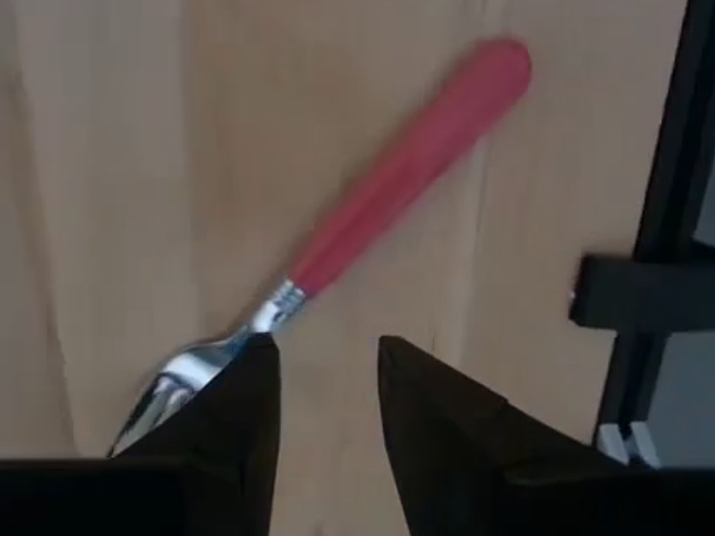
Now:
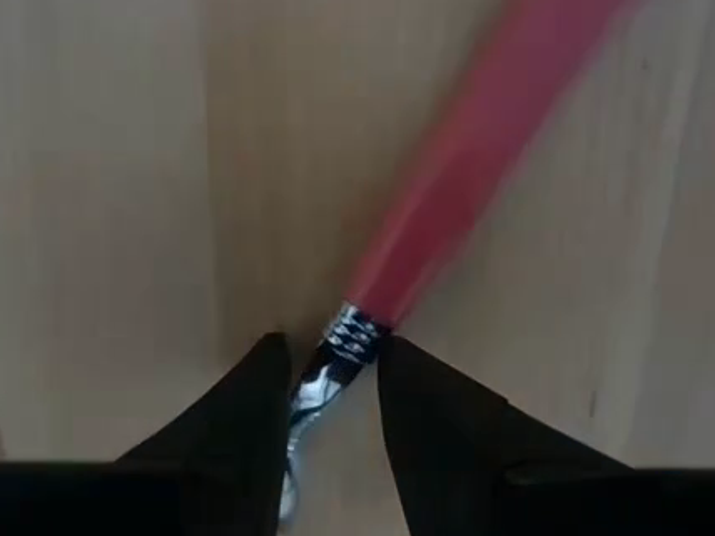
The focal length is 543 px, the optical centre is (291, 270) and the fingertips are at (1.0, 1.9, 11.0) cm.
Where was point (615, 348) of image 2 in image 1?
[449, 313]
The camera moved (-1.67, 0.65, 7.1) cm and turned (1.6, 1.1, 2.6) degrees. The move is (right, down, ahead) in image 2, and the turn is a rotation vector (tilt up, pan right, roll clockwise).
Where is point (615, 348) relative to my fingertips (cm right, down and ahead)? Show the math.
Same point in image 1: (449, 313)
Lens distortion: small
With the camera's turn undone = (449, 313) rotated by (-1.6, -1.1, -2.6) degrees = (440, 321)
Shift in x = 440 − 615 = -175 px
Pixels from centre = 440 − 291 = 149 px
Depth = (focal length × move right − pixels from centre × move ahead) ÷ shift = (543 × (-1.67) − 149 × 7.1) ÷ (-175) = (-906.81 − 1057.9) ÷ (-175) = -1964.71 ÷ (-175) = 11.2 cm
Right of the camera = (x − centre x) × depth ÷ focal length = (615 − 291) × 11.2 ÷ 543 = 6.7 cm
Down from the camera = (y − centre y) × depth ÷ focal length = (348 − 270) × 11.2 ÷ 543 = 1.6 cm
Offset = (right, down, depth) − fingertips = (6.7, 1.6, 11.2) − (1.0, 1.9, 11.0) = (5.7, -0.3, 0.2) cm
Between the fingers? no
